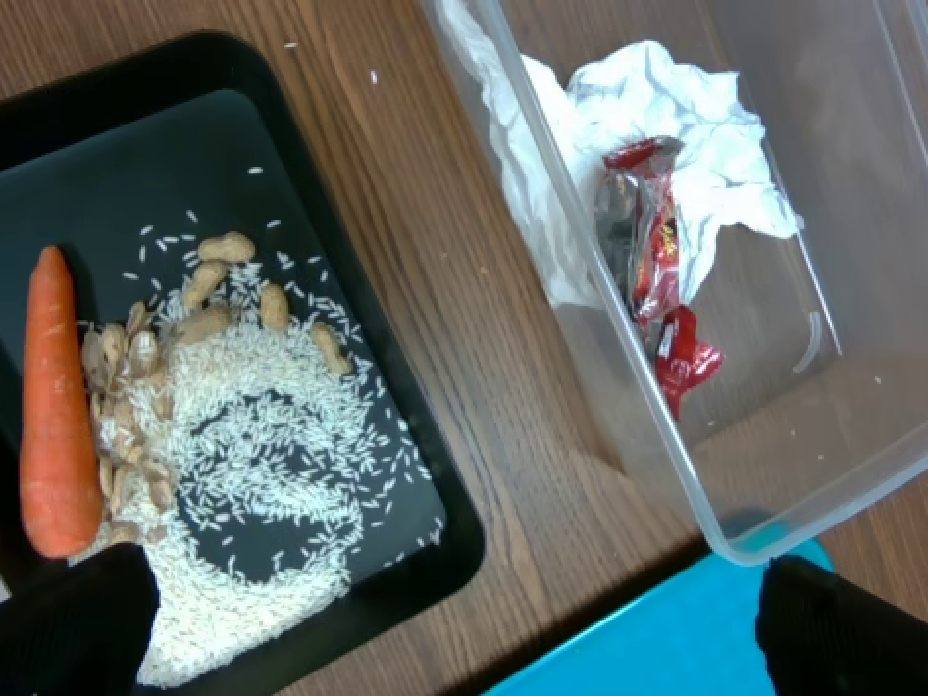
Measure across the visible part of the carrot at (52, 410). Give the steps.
True span ≈ 13.0 cm
Edge pixels: (39, 258), (66, 555)
Span in the image = √((66 - 39)² + (555 - 258)²) = 298 px
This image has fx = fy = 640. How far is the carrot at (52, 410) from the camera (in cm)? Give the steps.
Distance = focal length · true span / span in the image = 640 · 13.0 / 298 = 27.9 cm
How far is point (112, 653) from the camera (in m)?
0.09
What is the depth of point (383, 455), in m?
0.33
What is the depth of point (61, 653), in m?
0.07
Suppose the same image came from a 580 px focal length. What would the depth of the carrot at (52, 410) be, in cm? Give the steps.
Distance = focal length · true span / span in the image = 580 · 13.0 / 298 = 25.3 cm
